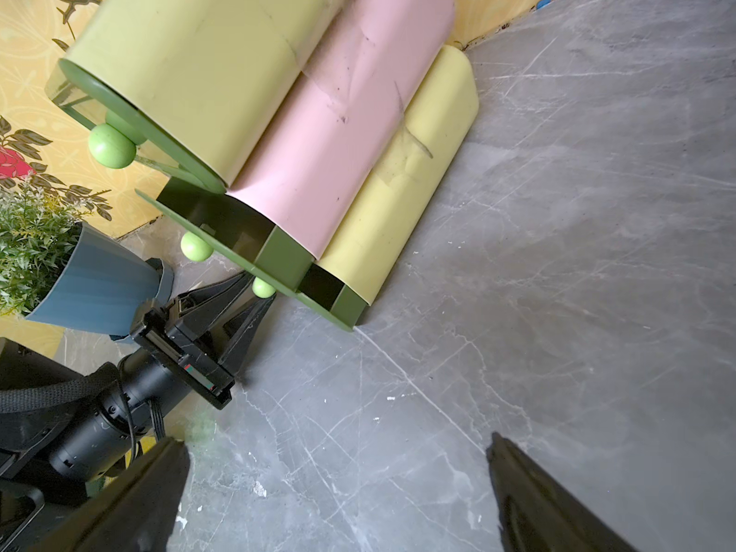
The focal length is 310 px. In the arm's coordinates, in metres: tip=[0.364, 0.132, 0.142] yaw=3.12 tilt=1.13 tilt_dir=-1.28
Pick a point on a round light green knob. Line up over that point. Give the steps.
Round light green knob: at (113, 150)
Where the gripper would land: (449, 476)
Gap right in the picture ≈ -0.101 m
Gap up in the picture ≈ 0.136 m
Picture right, in the arm's axes = (cos(yaw), sin(yaw)) = (cos(3.12), sin(3.12)) = (-1.000, 0.022)
Picture up, in the arm's axes = (-sin(yaw), cos(yaw)) = (-0.022, -1.000)
Move = gap right · picture right + gap up · picture up = -0.101 · (-1.000, 0.022) + 0.136 · (-0.022, -1.000) = (0.098, -0.138) m
Goal = tip + move = (0.364, 0.132) + (0.098, -0.138) = (0.462, -0.006) m
Length of the move = √(0.098² + (-0.138)²) = 0.169 m
Already lined up (within 0.02 m)? 0.169 ≥ 0.02, so no
